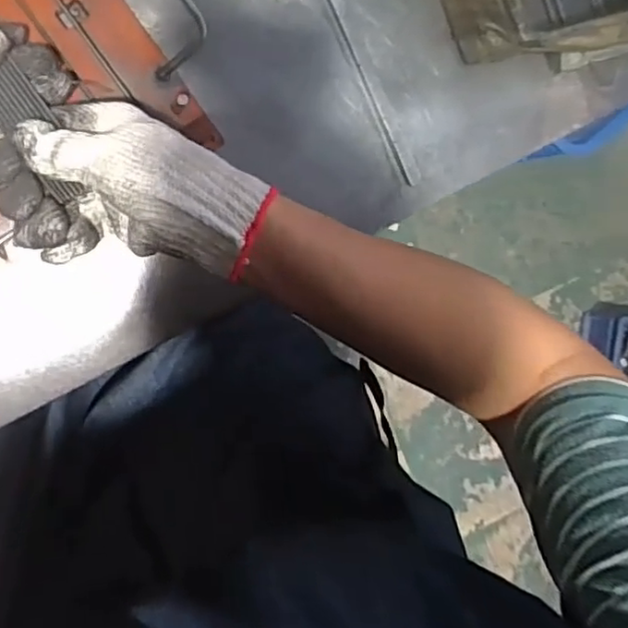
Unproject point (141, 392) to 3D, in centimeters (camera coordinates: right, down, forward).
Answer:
(-14.7, 6.3, 54.2)

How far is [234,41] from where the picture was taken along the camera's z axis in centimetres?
39.9

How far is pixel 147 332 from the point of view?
0.42 m

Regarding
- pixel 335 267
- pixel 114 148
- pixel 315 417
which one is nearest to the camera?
pixel 114 148

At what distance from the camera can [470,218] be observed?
4.018ft

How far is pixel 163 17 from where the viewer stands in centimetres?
37.9

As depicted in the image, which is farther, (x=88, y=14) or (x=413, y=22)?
(x=413, y=22)

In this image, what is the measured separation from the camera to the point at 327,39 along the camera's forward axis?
412mm

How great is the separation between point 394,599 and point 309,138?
0.27 metres

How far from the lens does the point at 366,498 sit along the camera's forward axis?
0.46 m

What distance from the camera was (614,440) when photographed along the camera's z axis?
0.32 m

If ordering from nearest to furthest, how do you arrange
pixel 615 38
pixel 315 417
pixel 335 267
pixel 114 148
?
pixel 114 148 < pixel 335 267 < pixel 615 38 < pixel 315 417

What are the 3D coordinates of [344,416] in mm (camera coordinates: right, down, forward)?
(19, 75, 534)

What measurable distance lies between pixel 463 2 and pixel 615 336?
95.9cm

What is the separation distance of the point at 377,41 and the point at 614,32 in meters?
0.14

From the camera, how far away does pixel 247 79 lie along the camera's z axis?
407 mm

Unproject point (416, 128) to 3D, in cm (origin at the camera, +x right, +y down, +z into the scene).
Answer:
(6.8, -12.9, 43.8)

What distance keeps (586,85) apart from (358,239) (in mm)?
247

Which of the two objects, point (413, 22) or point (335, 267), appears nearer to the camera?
point (335, 267)

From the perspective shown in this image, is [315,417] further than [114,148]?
Yes

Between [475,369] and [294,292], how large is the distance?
0.327ft

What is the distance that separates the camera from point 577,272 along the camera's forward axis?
4.231 feet

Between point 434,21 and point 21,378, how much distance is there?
0.36 metres
